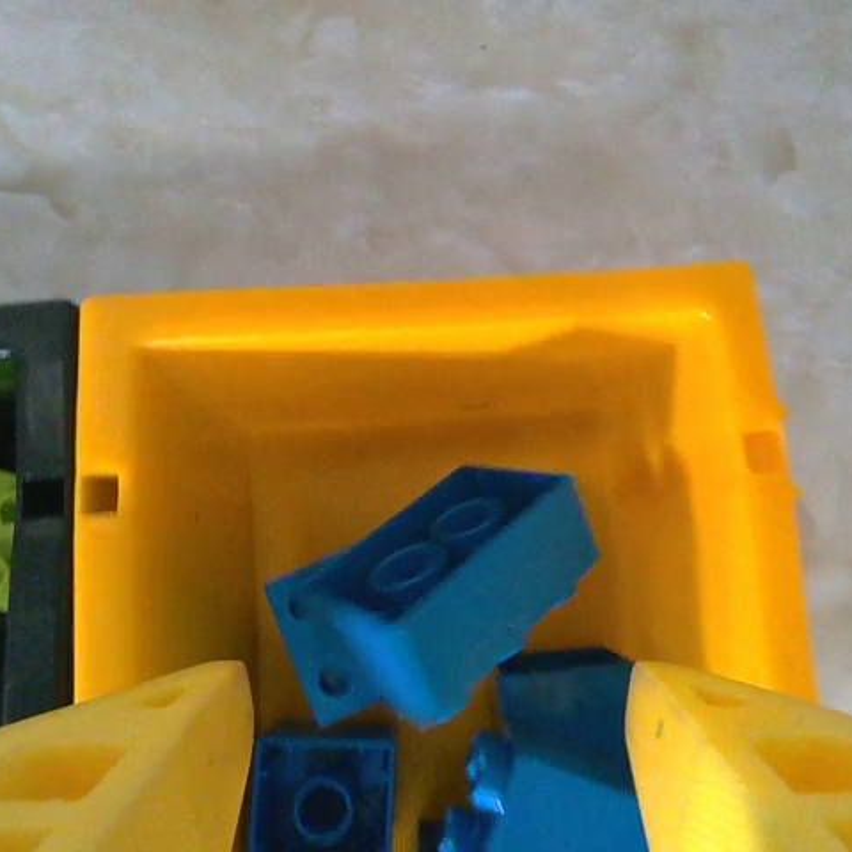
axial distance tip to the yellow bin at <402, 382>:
2.8 in
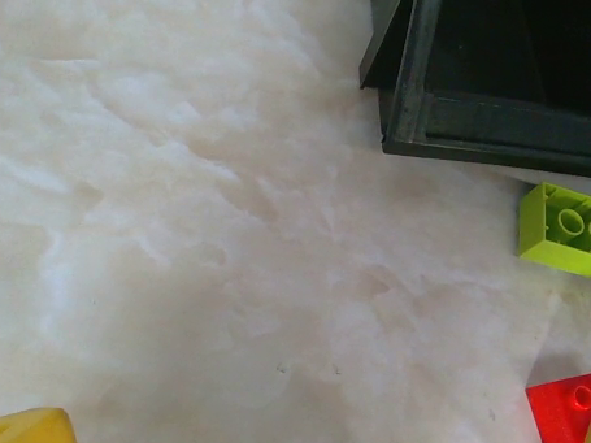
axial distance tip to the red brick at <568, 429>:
2.9 in
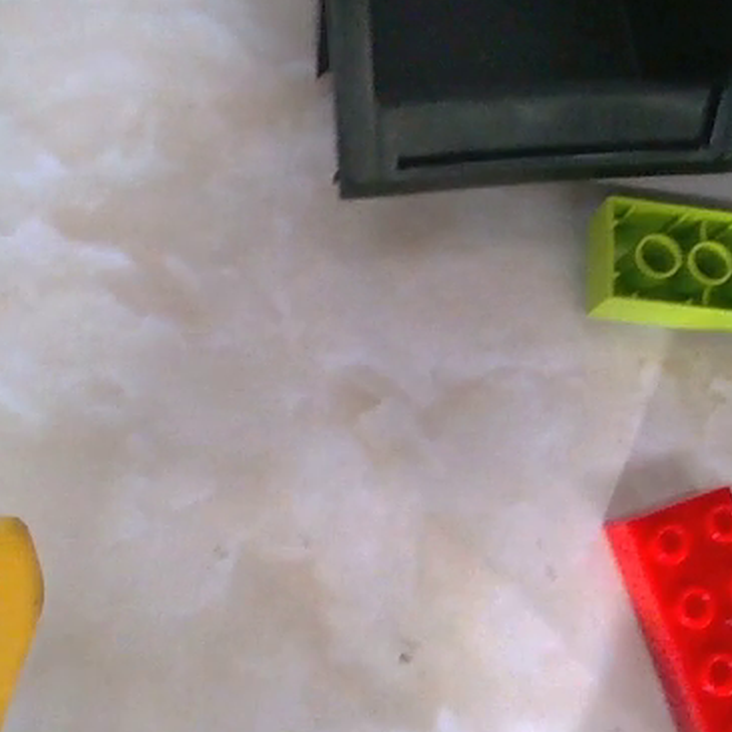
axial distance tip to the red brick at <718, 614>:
2.7 in
